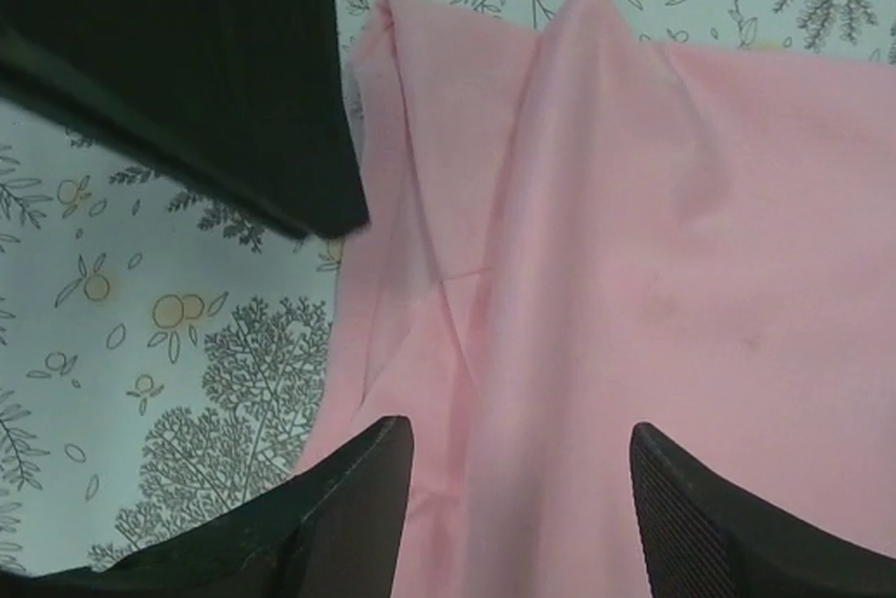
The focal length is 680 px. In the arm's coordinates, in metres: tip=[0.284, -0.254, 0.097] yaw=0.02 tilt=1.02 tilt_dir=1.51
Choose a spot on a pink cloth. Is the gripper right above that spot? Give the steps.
Pink cloth: at (727, 241)
Going straight down, the gripper lands at: (494, 438)
Offset right in the picture ≈ 0.077 m
Offset up in the picture ≈ 0.065 m
Picture right, in the arm's axes = (cos(yaw), sin(yaw)) = (cos(0.02), sin(0.02)) = (1.000, 0.020)
Picture up, in the arm's axes = (-sin(yaw), cos(yaw)) = (-0.020, 1.000)
Move = offset right × picture right + offset up × picture up = 0.077 × (1.000, 0.020) + 0.065 × (-0.020, 1.000) = (0.076, 0.067) m
New position = tip + move = (0.284, -0.254) + (0.076, 0.067) = (0.360, -0.187) m
Distance to move = √(0.076² + 0.067²) = 0.101 m
Lined up (within 0.02 m)? 0.101 ≥ 0.02, so no
